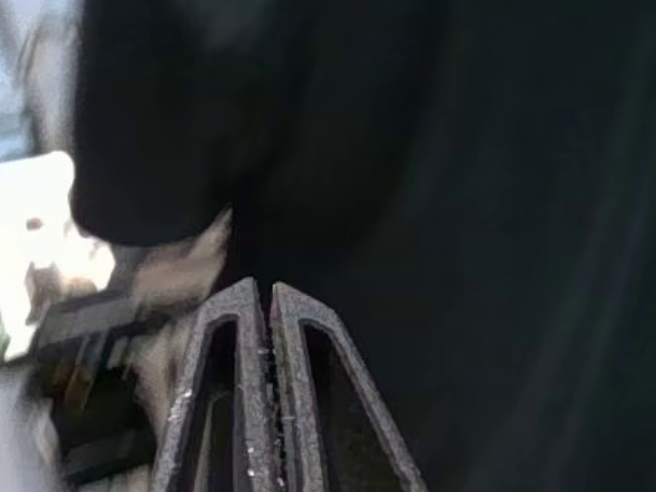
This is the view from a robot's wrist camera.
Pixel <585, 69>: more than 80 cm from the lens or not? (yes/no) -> no
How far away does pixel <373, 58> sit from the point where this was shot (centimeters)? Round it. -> 51 cm
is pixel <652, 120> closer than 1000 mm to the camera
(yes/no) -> yes
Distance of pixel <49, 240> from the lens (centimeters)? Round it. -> 129 cm
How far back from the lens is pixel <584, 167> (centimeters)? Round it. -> 54 cm
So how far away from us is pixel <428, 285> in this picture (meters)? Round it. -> 0.56 m
